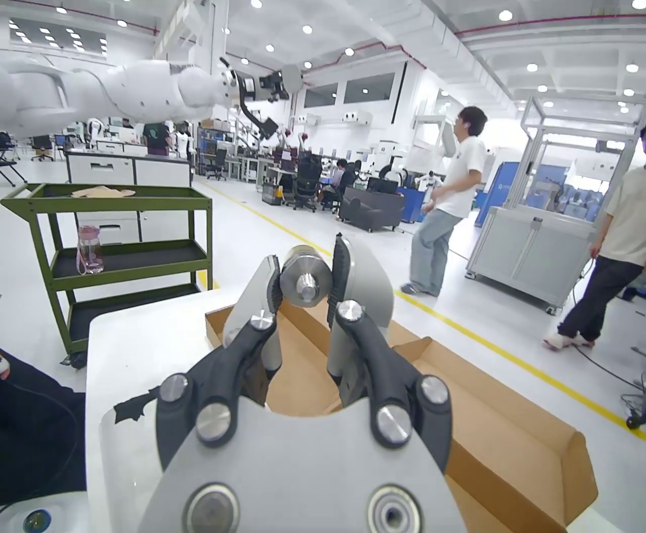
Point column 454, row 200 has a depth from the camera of 164 cm.
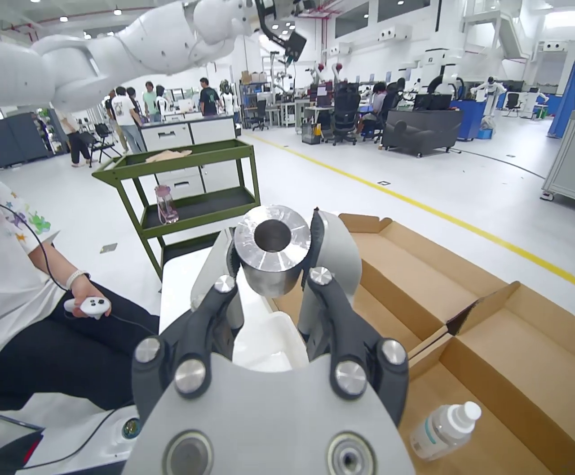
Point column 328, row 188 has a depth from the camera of 236 cm.
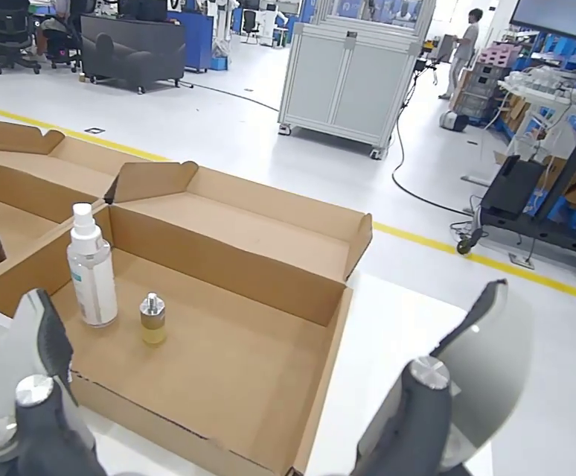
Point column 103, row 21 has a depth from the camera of 313 cm.
